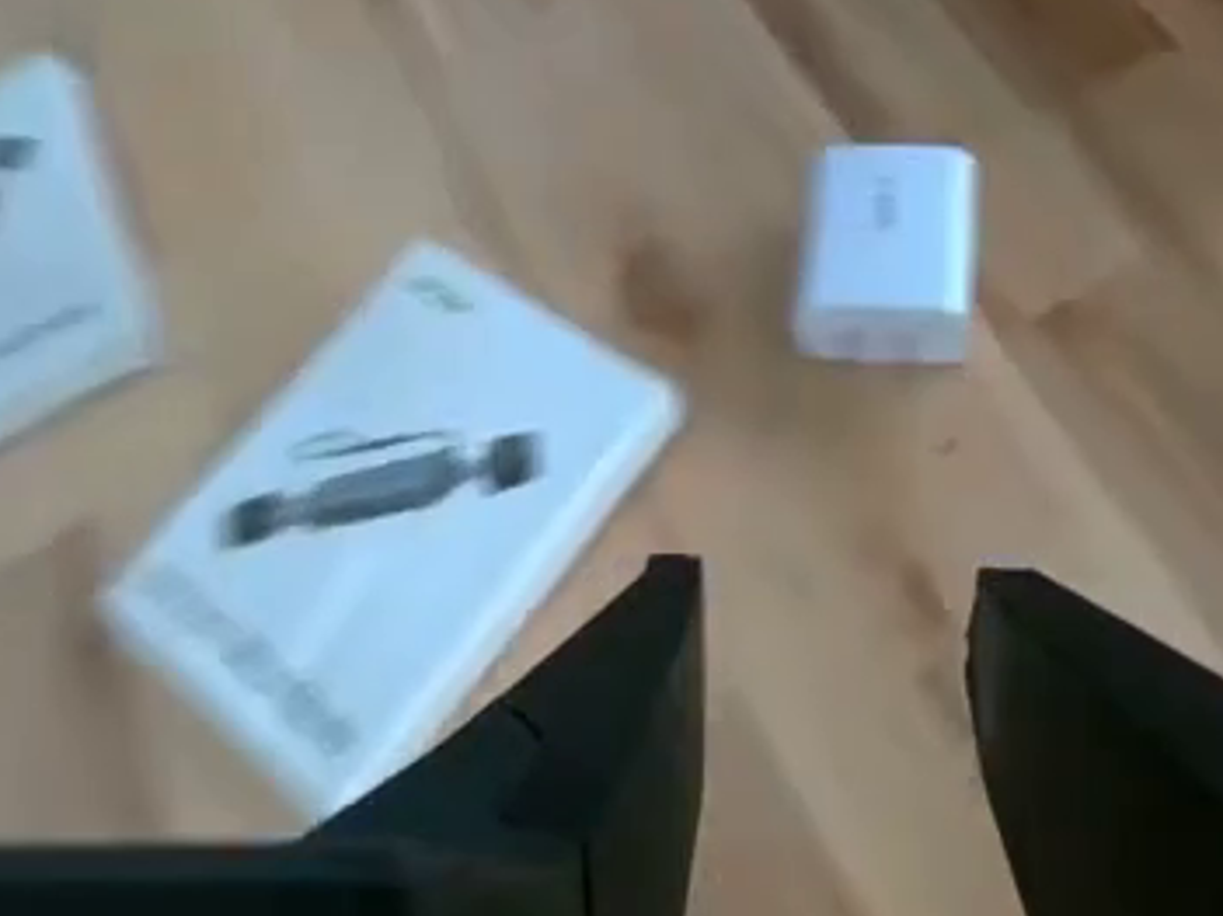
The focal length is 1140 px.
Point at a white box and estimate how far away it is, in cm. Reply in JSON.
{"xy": [322, 597], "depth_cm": 25.3}
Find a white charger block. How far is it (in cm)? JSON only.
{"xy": [886, 262], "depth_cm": 25.3}
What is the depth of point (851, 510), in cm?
25.7
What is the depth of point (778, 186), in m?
0.298
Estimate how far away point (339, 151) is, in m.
0.329
